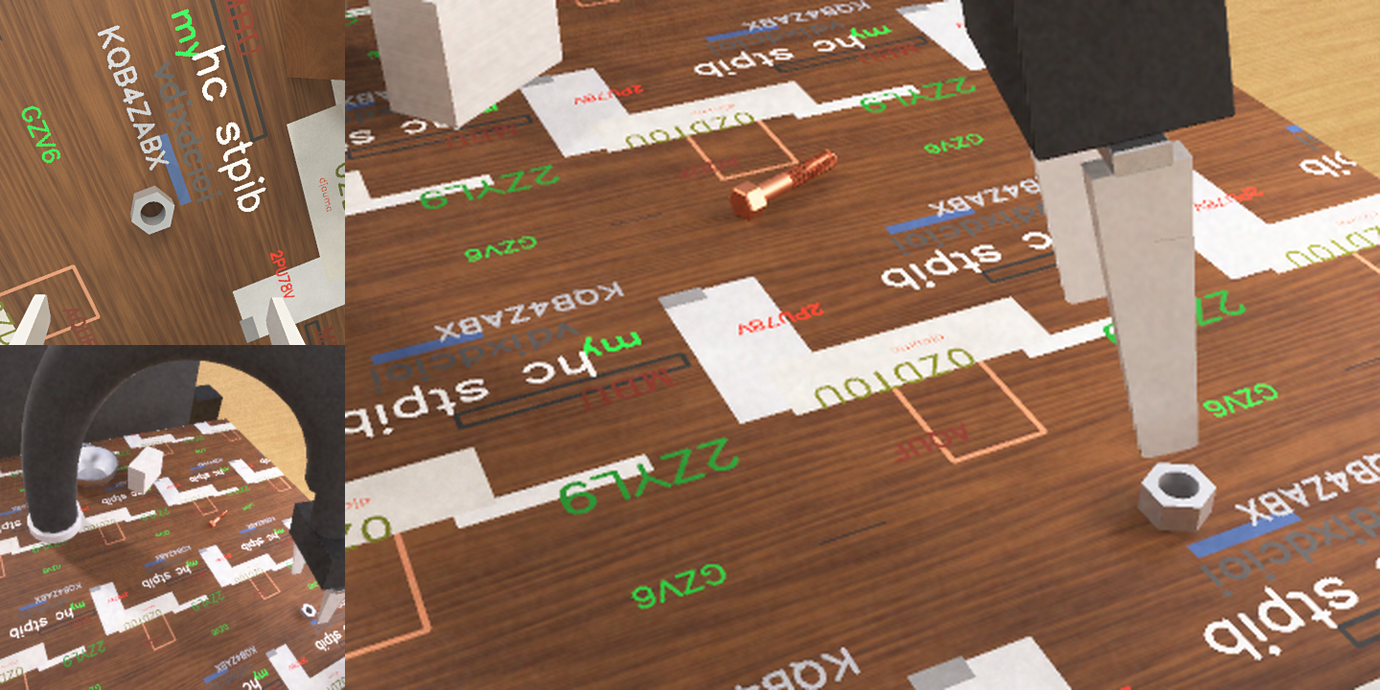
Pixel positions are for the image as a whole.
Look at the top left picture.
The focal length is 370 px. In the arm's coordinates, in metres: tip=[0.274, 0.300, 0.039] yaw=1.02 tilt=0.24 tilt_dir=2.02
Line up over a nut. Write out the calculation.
Nut: at (154, 220)
Where the gripper would land: (145, 243)
Offset right in the picture ≈ 0.004 m
Offset up in the picture ≈ 0.015 m
Picture right, in the arm's axes = (cos(yaw), sin(yaw)) = (cos(1.02), sin(1.02)) = (0.523, 0.852)
Picture up, in the arm's axes = (-sin(yaw), cos(yaw)) = (-0.852, 0.523)
Move = offset right × picture right + offset up × picture up = 0.004 × (0.523, 0.852) + 0.015 × (-0.852, 0.523) = (-0.011, 0.011) m
New position = tip + move = (0.274, 0.300) + (-0.011, 0.011) = (0.263, 0.311) m
Length of the move = √((-0.011)² + 0.011²) = 0.016 m
Already lined up (within 0.02 m)? 0.016 < 0.02, so yes
